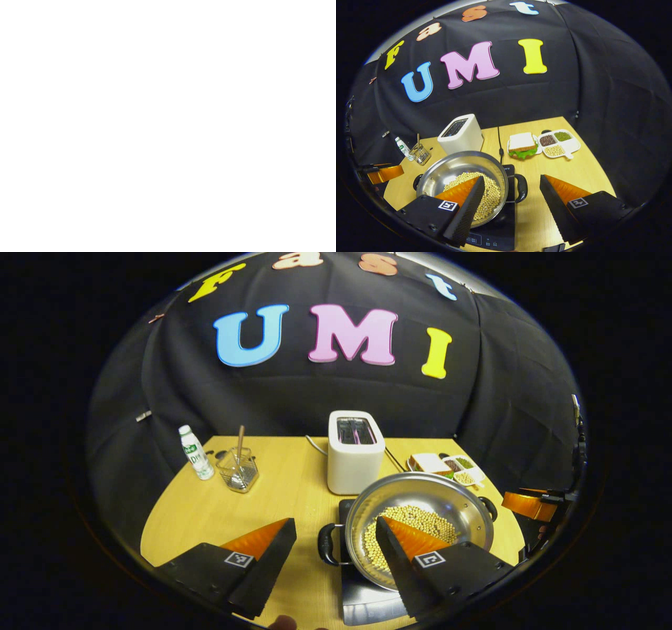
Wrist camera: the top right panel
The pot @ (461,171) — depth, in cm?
32.2 centimetres
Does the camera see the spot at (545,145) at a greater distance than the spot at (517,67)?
no
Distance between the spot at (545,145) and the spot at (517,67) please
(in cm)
55.1 centimetres
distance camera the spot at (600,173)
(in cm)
23.4 centimetres
